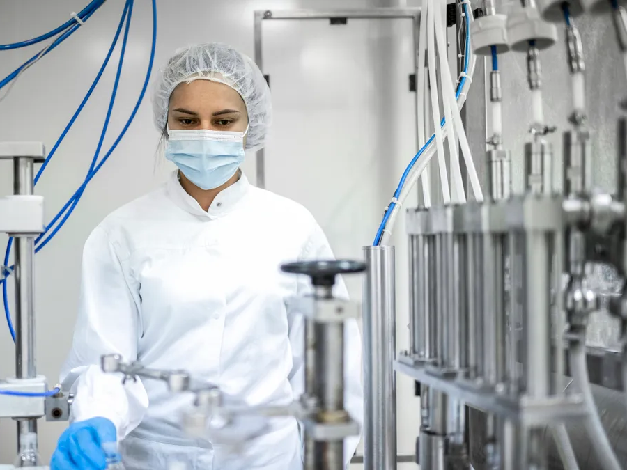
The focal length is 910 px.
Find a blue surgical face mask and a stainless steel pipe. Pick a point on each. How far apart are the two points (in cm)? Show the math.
Blue surgical face mask: at (205, 154), depth: about 169.8 cm
Stainless steel pipe: at (24, 308), depth: about 134.0 cm
Gap across the image: about 35.7 cm
Depth gap = 169.8 - 134.0 = 35.8 cm
Straight-line distance = sqrt(gap across the image^2 + depth gap^2) = sqrt(35.7^2 + 35.8^2) = 50.6 cm
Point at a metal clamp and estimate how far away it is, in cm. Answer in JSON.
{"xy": [330, 429], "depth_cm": 100.9}
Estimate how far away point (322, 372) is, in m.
1.03
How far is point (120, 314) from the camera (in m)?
1.66
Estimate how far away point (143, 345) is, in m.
1.69
